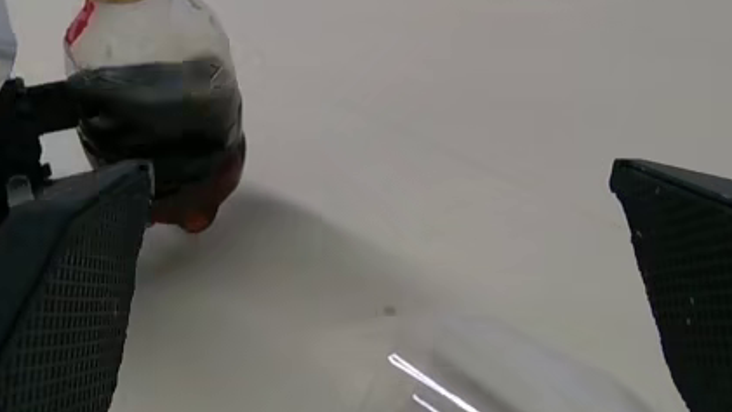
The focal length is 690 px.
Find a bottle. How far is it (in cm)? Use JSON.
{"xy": [150, 63], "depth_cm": 24.6}
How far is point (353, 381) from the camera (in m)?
0.26
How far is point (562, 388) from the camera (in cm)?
25.8
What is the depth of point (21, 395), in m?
0.06
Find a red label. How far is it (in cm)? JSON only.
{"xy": [84, 16], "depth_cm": 24.5}
